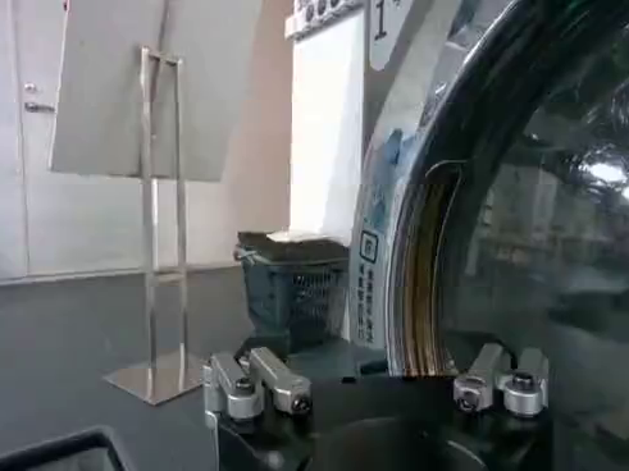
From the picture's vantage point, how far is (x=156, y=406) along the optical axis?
1212mm

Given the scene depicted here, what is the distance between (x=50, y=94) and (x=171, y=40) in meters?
1.83

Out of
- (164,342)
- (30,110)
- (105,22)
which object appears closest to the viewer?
(105,22)

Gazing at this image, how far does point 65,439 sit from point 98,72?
36.30 inches

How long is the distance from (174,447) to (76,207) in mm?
2229

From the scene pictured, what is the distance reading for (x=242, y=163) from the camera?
123.00 inches

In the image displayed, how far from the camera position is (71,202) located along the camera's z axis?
2.76 metres

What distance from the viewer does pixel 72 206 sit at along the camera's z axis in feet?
9.08

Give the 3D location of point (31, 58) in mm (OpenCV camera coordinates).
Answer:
(-1661, -1043, 2586)

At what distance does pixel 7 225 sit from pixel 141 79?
76.86 inches

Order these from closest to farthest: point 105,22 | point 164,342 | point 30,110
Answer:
point 105,22 → point 164,342 → point 30,110

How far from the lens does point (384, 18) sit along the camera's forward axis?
0.35 meters

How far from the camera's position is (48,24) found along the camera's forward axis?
260.2 cm

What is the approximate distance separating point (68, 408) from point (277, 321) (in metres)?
0.72

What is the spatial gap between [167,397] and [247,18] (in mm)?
1224

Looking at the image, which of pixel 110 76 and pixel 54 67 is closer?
pixel 110 76

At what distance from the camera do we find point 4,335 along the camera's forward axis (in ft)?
5.86

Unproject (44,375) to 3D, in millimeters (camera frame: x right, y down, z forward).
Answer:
(-882, 460, 1419)

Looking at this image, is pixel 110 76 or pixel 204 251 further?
pixel 204 251

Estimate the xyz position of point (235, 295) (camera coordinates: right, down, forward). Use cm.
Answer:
(-44.0, 33.6, 238.8)

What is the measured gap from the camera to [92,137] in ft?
4.02

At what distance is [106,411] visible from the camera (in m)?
1.19
